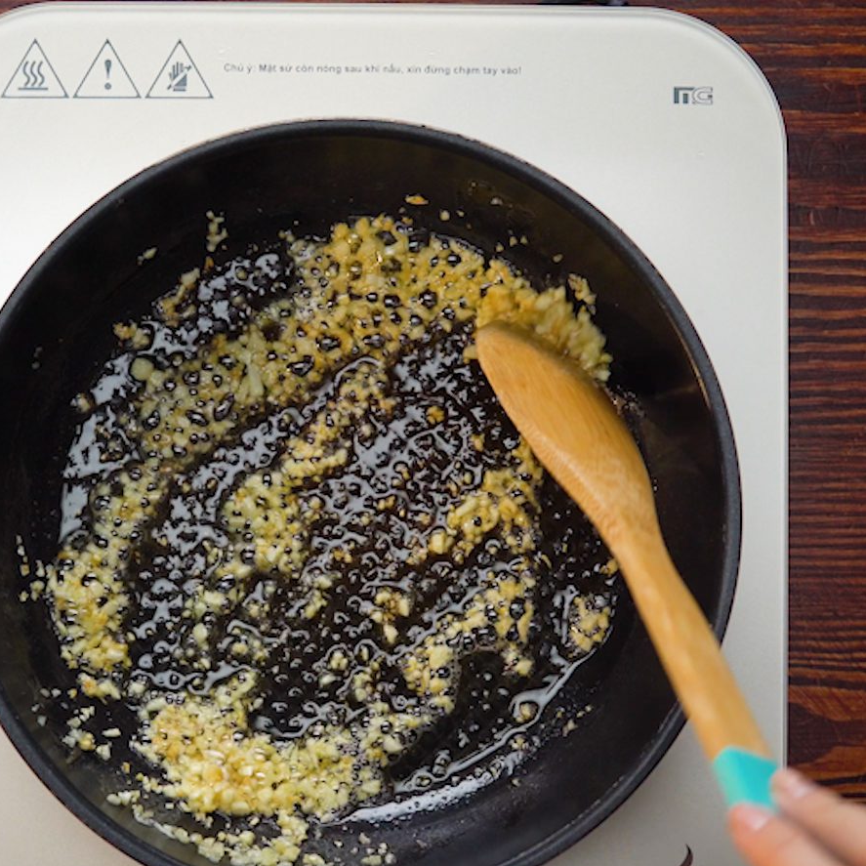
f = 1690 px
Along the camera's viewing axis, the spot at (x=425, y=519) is 633 mm out.
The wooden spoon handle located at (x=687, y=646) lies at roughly 525 mm from the camera.
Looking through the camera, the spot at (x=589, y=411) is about 594 mm away.
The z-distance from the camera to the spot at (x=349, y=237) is 639 mm.
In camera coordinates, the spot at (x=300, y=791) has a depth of 627 mm.
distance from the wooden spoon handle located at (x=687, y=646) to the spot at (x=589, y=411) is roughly 106 mm
